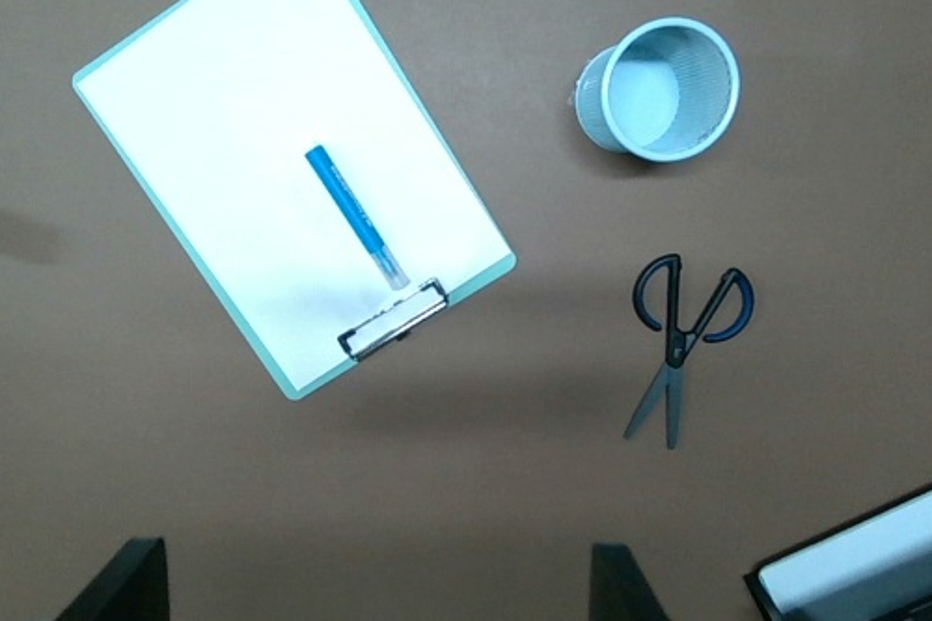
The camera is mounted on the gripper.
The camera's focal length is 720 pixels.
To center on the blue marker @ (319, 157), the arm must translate left.
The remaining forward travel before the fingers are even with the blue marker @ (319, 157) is 16 inches.
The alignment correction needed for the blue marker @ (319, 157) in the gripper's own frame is 3 inches left and 5 inches up.
